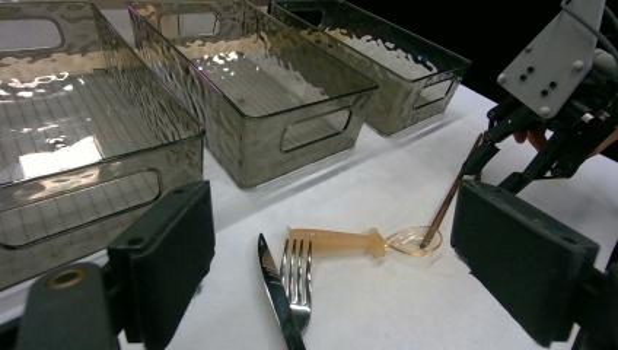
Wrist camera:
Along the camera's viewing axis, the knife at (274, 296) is 20.5 cm out.
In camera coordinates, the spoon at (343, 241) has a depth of 25.2 cm.
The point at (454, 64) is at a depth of 44.3 cm.
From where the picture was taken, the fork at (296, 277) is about 22.6 cm away.
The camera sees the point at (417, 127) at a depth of 42.2 cm.
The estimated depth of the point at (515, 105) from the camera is 30.2 cm.
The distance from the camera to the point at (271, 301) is 20.3 cm.
